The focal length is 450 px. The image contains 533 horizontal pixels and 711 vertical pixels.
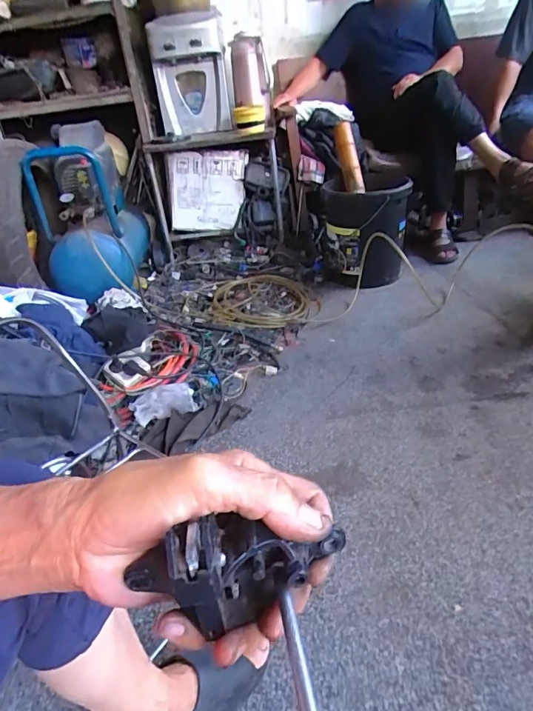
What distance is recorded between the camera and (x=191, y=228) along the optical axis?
1814 mm

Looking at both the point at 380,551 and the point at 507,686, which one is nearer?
the point at 507,686

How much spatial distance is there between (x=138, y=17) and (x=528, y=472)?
5.899 ft

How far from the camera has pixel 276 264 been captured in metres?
1.793

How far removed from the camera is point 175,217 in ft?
5.873

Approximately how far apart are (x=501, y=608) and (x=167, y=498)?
2.165 ft

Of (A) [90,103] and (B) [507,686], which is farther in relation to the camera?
(A) [90,103]

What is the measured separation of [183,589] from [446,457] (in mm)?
829

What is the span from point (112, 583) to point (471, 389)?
1.027m

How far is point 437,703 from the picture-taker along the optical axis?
55.1 cm

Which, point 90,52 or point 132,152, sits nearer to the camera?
point 90,52

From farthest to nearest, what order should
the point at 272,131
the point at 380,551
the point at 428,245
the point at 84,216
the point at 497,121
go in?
the point at 497,121 > the point at 428,245 > the point at 272,131 > the point at 84,216 > the point at 380,551

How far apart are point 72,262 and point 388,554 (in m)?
1.262

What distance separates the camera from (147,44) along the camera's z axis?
62.33 inches

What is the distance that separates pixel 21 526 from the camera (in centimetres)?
21.4

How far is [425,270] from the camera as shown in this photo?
5.452 ft

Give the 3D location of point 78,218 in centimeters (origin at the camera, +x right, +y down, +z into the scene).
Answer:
(-59.2, -43.1, 141.5)

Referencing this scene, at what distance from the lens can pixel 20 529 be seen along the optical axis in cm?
21.3

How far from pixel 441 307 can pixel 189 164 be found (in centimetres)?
104.6

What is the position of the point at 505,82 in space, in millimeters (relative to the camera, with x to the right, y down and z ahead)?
(1029, -1176, 1935)

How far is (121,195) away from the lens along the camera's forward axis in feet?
5.479

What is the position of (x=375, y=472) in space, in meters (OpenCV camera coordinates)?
(0.214, 0.228, 0.879)

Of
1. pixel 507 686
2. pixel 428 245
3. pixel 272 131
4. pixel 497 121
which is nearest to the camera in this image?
pixel 507 686
